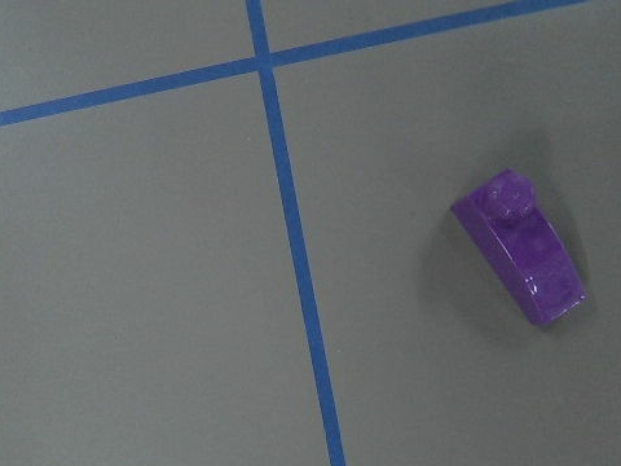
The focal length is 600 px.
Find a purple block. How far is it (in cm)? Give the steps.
Pixel: (522, 246)
Endpoints: (483, 185), (569, 309)
Size in the image = √((569 - 483)² + (309 - 185)²) = 151 px
Physical size ≈ 9.3 cm
Distance from the camera = focal length · physical size / size in the image = 600 · 9.3 / 151 = 37.0 cm
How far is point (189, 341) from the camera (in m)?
0.41
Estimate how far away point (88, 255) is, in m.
0.42
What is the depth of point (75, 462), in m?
0.42
